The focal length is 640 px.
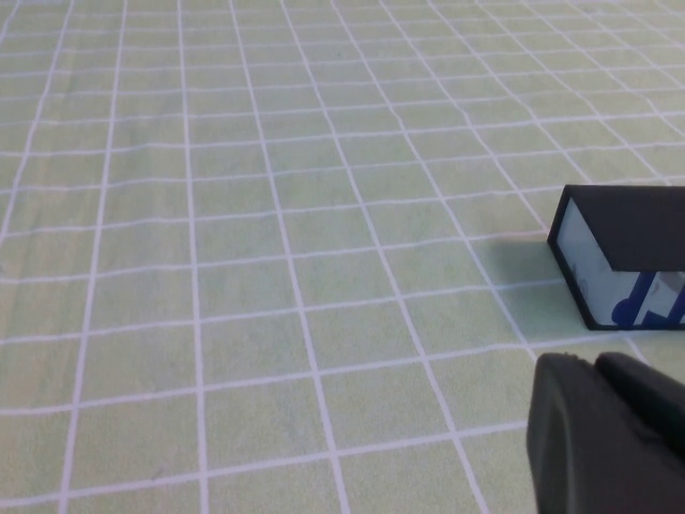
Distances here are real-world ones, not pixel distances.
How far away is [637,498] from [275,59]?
50.1 centimetres

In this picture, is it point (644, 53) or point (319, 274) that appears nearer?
point (319, 274)

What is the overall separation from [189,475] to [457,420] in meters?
0.11

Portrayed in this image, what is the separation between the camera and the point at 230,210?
36.5 centimetres

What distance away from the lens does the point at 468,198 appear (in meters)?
0.38

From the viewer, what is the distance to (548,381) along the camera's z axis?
0.340ft

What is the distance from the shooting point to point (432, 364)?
0.28 m

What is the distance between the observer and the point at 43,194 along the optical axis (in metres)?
0.37

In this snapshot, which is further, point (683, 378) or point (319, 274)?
point (319, 274)

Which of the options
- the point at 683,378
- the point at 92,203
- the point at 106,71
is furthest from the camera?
the point at 106,71

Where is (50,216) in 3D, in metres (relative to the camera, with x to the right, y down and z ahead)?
(-0.156, -0.027, 0.354)

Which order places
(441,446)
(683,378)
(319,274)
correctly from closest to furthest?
(441,446) → (683,378) → (319,274)

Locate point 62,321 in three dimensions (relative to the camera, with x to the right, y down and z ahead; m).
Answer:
(-0.125, 0.025, 0.295)

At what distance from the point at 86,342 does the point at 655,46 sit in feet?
1.76

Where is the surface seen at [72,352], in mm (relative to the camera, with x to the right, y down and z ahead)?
(-115, 38, 281)

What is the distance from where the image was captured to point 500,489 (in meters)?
0.24

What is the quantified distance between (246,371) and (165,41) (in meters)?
0.37

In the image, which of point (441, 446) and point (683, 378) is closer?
point (441, 446)

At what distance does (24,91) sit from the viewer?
1.531 ft

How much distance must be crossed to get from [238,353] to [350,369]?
0.05 meters

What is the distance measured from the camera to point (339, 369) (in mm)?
279

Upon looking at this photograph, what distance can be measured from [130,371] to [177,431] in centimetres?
3.9

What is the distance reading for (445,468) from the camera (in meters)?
0.24
